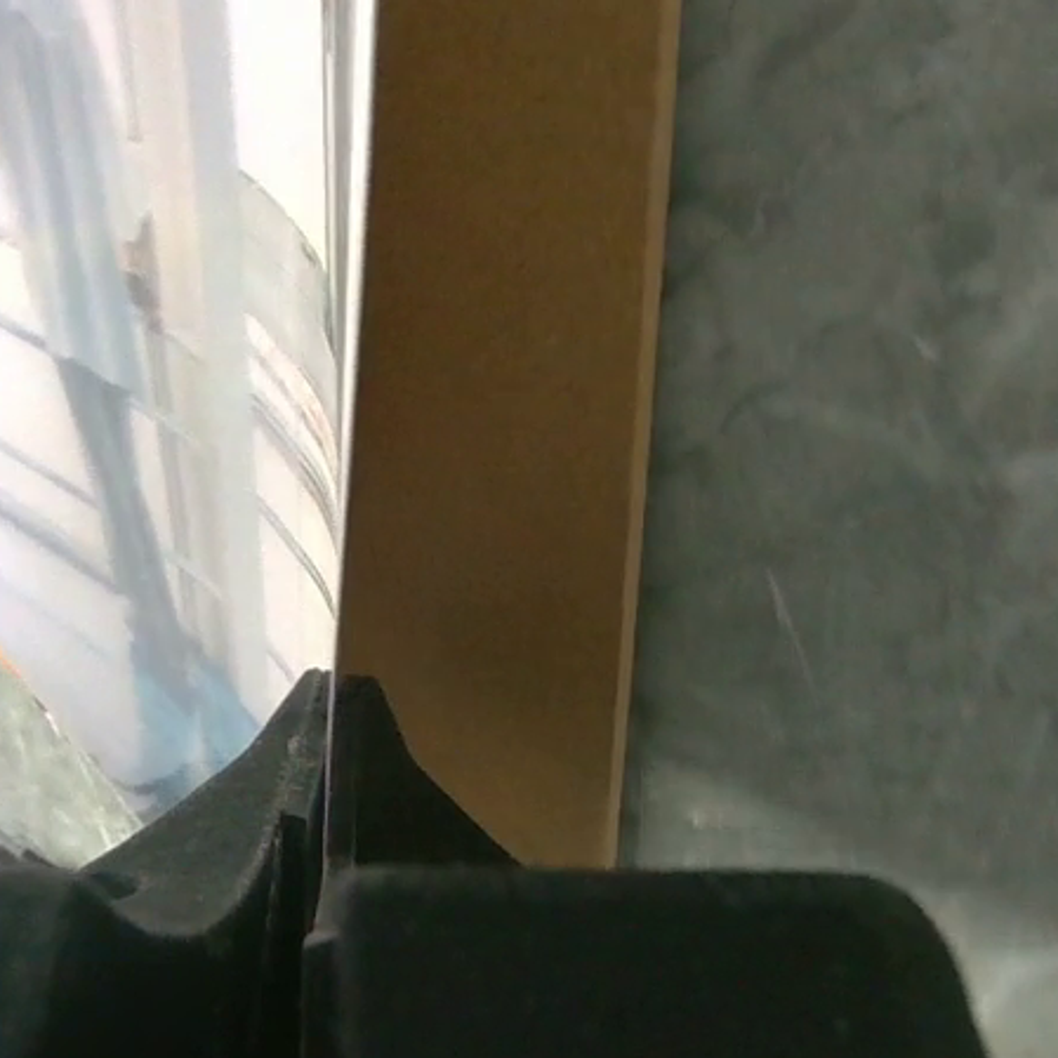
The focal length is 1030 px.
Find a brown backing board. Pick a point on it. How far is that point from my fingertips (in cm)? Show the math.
Where the fingertips would meet: at (340, 690), depth ≈ 14.9 cm
Brown backing board: at (524, 83), depth ≈ 9.3 cm
Ahead = object depth − fingertip depth = 9.3 − 14.9 = -5.6 cm
Right of the fingertips ≈ 1.9 cm
Down from the fingertips ≈ -6.2 cm
Total distance = √(ahead² + right² + down²) = √((-5.6)² + 1.9² + (-6.2)²) = 8.6 cm
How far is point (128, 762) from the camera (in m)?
0.311
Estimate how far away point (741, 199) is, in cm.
8.9
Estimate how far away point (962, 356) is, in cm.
8.2
